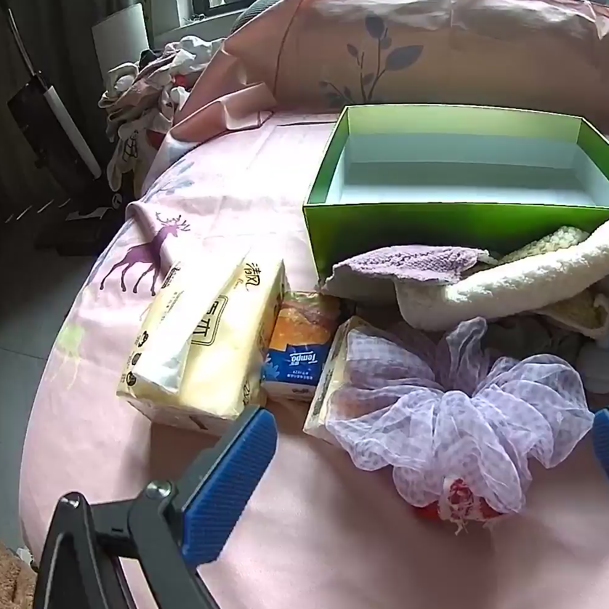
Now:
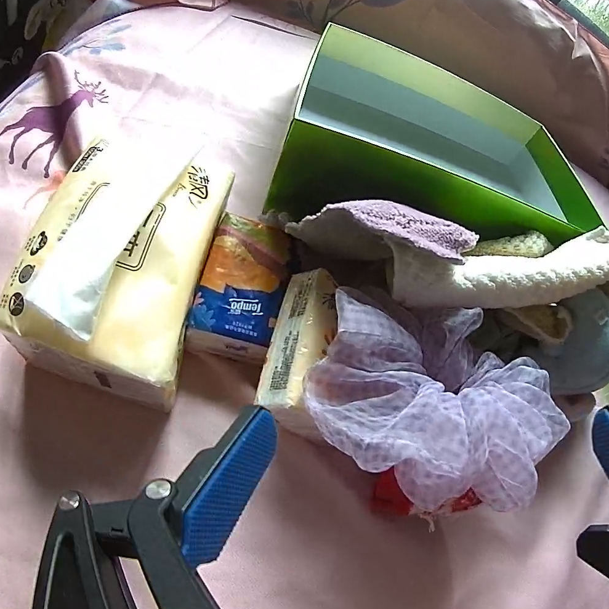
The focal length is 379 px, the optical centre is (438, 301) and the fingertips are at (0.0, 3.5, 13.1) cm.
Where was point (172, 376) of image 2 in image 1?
[238, 412]
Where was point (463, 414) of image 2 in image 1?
[433, 415]
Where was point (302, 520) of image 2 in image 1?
[354, 526]
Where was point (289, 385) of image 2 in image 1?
[322, 409]
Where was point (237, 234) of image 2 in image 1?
[295, 305]
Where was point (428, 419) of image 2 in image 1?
[401, 421]
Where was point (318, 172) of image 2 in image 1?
[363, 237]
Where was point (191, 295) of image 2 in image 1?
[258, 356]
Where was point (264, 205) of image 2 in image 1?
[318, 277]
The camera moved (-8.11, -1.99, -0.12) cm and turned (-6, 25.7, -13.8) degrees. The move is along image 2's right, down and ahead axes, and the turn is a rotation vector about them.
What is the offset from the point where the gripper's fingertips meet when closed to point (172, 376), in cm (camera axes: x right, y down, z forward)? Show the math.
Same point in image 1: (238, 412)
Lens distortion: large, but it has little effect on this depth
Without the rotation = (238, 412) rotated by (6, -25.7, 13.8) degrees = (-94, 313)
Parallax in x = -94 − 172 = -266 px
Pixels from centre = -94 − 438 = -532 px
Depth = (focal length × move right − pixels from centre × move ahead) / parallax = (379 × (-8.11) − (-532) × (-0.12)) / (-266) = (-3073.69 − 63.84) / (-266) = -3137.53 / (-266) = 11.8 cm
Right of the camera ≈ -10.3 cm
Down from the camera ≈ 2.9 cm
Offset = (right, down, depth) − fingertips = (-10.3, 2.9, 11.8) − (0.0, 3.5, 13.1) = (-10.3, -0.6, -1.3) cm
Would the fingertips close on that exact spot? no
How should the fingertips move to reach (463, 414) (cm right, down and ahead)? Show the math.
Same point in image 1: (433, 415)
Lens distortion: small
Without the rotation = (433, 415) rotated by (6, -25.7, 13.8) degrees = (227, 358)
Parallax in x = 227 − 463 = -236 px
Pixels from centre = 227 − 438 = -211 px
Depth = (focal length × move right − pixels from centre × move ahead) / parallax = (379 × (-8.11) − (-211) × (-0.12)) / (-236) = (-3073.69 − 25.32) / (-236) = -3099.01 / (-236) = 13.1 cm
Right of the camera = (x − centre x) × depth / focal length = (463 − 438) × 13.1 / 379 = 0.9 cm
Down from the camera = (y − centre y) × depth / focal length = (414 − 301) × 13.1 / 379 = 3.9 cm
Offset = (right, down, depth) − fingertips = (0.9, 3.9, 13.1) − (0.0, 3.5, 13.1) = (0.9, 0.4, 0.0) cm
Would the fingertips close on that exact spot? yes
